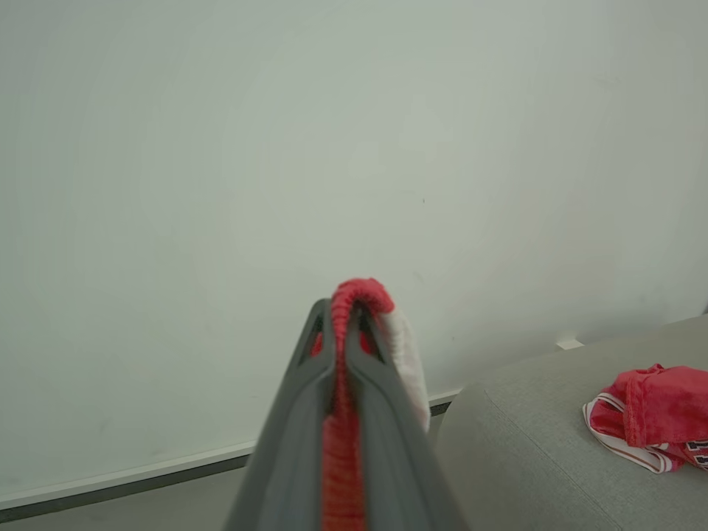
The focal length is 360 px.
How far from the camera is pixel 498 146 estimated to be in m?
0.731

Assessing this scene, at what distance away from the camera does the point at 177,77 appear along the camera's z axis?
0.475 m

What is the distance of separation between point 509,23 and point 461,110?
0.535 ft

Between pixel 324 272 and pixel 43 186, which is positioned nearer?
pixel 43 186

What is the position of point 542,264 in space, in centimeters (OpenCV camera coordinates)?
(46.9, -0.2, 91.9)

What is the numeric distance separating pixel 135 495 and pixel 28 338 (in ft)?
1.318

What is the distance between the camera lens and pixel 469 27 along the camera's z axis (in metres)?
0.617

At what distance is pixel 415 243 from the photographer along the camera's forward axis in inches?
29.07

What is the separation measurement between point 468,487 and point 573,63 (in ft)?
2.692

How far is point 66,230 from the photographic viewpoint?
480mm

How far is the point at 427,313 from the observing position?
2.705 feet

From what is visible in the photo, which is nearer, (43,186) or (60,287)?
(43,186)

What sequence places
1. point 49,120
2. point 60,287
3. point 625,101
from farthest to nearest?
point 625,101 → point 60,287 → point 49,120

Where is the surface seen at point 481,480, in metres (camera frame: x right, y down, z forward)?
(0.209, 0.353, 0.578)

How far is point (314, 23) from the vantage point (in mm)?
521

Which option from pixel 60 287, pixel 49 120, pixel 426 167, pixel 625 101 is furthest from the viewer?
pixel 625 101

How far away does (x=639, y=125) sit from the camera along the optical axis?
0.873m

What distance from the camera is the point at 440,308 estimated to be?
0.836m

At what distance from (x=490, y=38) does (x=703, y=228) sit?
3.550 feet

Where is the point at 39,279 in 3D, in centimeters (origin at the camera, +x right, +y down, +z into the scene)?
(-46.1, 2.0, 48.5)

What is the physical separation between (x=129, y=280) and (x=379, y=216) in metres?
0.441

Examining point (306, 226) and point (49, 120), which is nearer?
point (49, 120)

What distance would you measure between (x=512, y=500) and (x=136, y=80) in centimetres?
79.4
